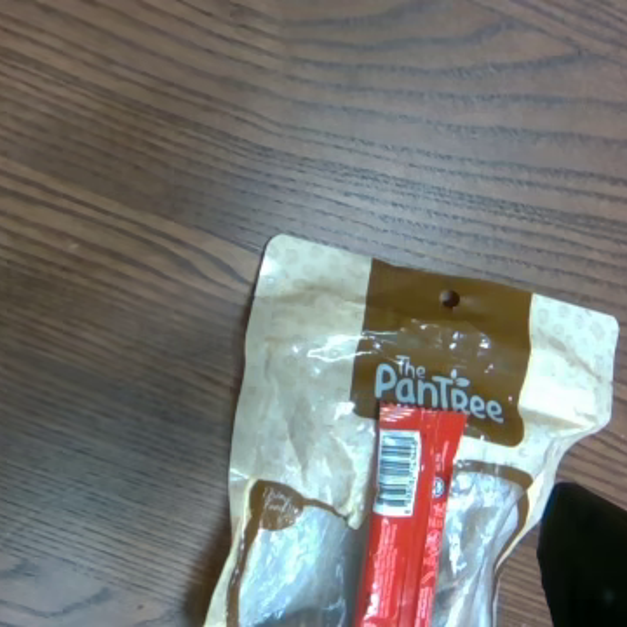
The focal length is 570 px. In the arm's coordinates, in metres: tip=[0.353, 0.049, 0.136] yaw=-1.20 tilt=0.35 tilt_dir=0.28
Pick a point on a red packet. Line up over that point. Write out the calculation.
Red packet: at (417, 432)
Going straight down, the gripper lands at: (217, 357)
Error right in the picture ~ 0.076 m
Error up in the picture ~ -0.023 m
Picture right, in the arm's axes = (cos(yaw), sin(yaw)) = (cos(-1.20), sin(-1.20)) = (0.362, -0.932)
Picture up, in the arm's axes = (-sin(yaw), cos(yaw)) = (0.932, 0.362)
Move = error right * picture right + error up * picture up = 0.076 * (0.362, -0.932) + (-0.023) * (0.932, 0.362) = (0.006, -0.079) m
Target = tip + move = (0.353, 0.049) + (0.006, -0.079) = (0.359, -0.030) m
Length of the move = sqrt(0.006**2 + (-0.079)**2) = 0.079 m
Already lined up (within 0.02 m)? 0.079 >= 0.02, so no
